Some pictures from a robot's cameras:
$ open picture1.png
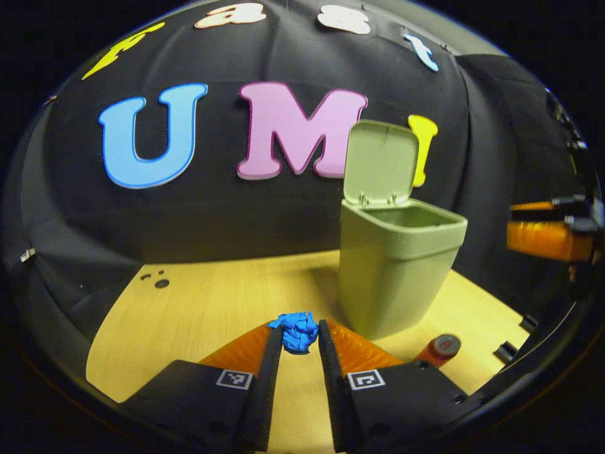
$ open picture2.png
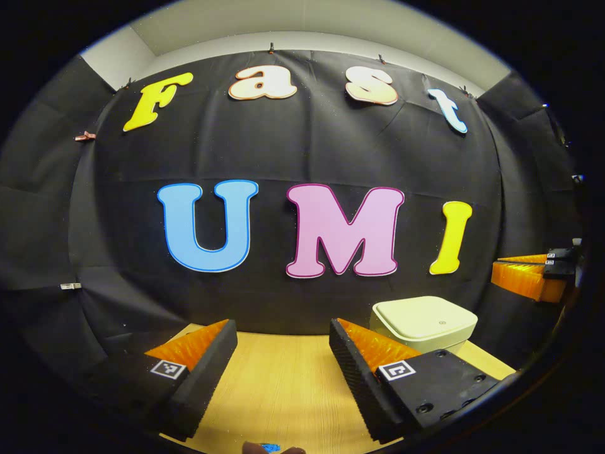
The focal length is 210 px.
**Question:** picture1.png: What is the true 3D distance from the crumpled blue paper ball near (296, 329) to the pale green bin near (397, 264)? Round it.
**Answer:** approx. 19 cm

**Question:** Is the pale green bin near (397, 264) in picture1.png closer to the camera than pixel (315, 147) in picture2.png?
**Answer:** yes

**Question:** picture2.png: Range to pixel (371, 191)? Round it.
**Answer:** approx. 56 cm

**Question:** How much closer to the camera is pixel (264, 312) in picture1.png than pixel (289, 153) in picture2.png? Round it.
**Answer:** 10 cm

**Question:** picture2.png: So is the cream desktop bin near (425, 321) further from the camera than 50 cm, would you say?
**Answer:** no

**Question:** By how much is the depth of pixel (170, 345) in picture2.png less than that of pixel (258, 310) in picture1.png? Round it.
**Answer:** 37 cm

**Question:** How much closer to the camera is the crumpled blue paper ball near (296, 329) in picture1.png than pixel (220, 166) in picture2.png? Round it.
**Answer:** 39 cm

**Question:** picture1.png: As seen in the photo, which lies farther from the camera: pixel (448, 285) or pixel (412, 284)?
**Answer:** pixel (448, 285)

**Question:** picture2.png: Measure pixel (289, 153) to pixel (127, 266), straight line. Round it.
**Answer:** approx. 74 cm

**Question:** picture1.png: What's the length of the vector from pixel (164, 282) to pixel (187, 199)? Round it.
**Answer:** approx. 33 cm

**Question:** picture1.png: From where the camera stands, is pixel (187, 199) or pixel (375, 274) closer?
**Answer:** pixel (375, 274)

